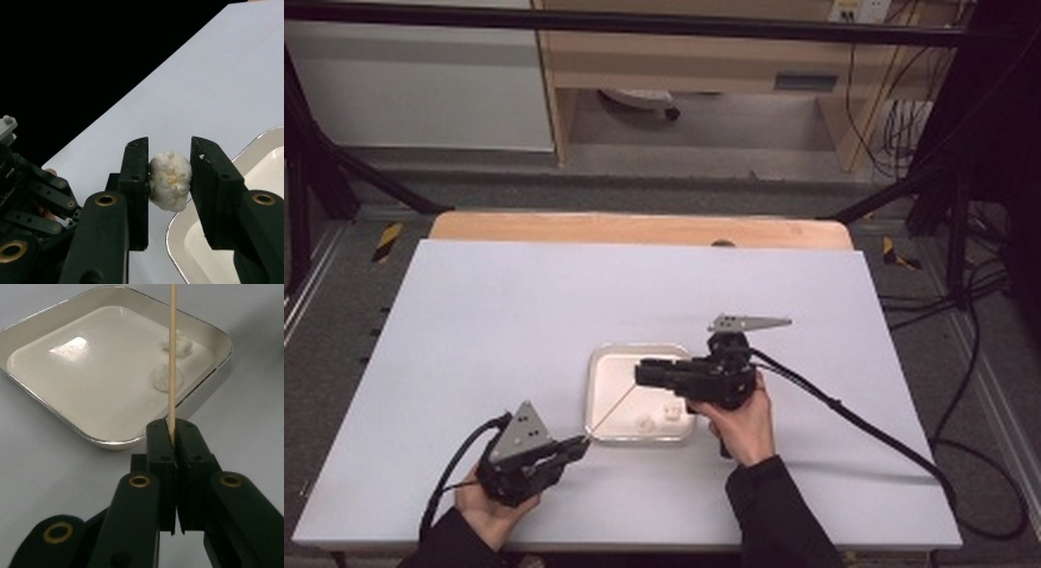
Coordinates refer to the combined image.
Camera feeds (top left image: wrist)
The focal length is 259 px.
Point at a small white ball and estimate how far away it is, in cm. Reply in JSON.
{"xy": [170, 180], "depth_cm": 8.8}
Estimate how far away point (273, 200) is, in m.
0.069
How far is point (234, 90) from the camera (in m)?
0.325
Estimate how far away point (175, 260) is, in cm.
19.2
